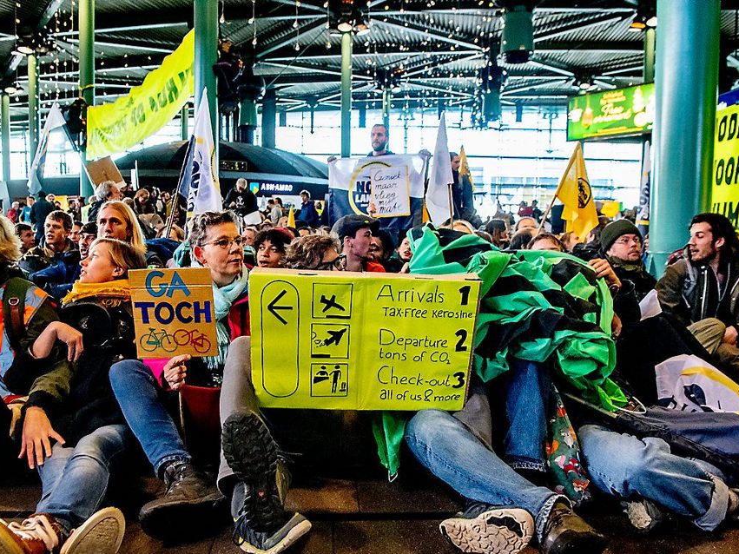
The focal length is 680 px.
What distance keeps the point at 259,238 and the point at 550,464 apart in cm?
234

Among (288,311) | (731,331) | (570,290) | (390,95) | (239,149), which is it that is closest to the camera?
(288,311)

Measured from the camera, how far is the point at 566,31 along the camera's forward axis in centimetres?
1981

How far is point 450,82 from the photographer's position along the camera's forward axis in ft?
92.4

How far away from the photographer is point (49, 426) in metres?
2.58

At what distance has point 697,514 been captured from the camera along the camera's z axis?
249 centimetres

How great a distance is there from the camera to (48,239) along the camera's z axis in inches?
211

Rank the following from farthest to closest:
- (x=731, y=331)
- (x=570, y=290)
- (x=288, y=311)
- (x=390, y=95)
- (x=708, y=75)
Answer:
(x=390, y=95) > (x=708, y=75) > (x=731, y=331) > (x=570, y=290) > (x=288, y=311)

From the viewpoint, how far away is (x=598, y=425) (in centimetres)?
278

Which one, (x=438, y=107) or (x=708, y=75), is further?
(x=438, y=107)

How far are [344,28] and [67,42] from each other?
28.5 feet

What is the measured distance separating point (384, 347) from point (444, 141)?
382 cm

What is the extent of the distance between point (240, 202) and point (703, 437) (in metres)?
6.39

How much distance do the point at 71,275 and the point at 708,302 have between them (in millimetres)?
4150

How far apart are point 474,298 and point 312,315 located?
0.60 metres

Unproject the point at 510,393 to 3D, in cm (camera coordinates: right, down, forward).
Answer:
(55, 46, 268)

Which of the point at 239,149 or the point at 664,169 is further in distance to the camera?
the point at 239,149

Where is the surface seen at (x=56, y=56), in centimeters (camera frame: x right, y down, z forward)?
(-1041, -736, 2219)

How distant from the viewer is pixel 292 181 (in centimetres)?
2406

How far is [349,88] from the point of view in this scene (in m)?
19.4

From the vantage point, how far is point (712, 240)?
4.26 metres

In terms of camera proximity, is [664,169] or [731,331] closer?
[731,331]

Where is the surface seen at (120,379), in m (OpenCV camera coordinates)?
(-1.00, 0.41, 2.69)
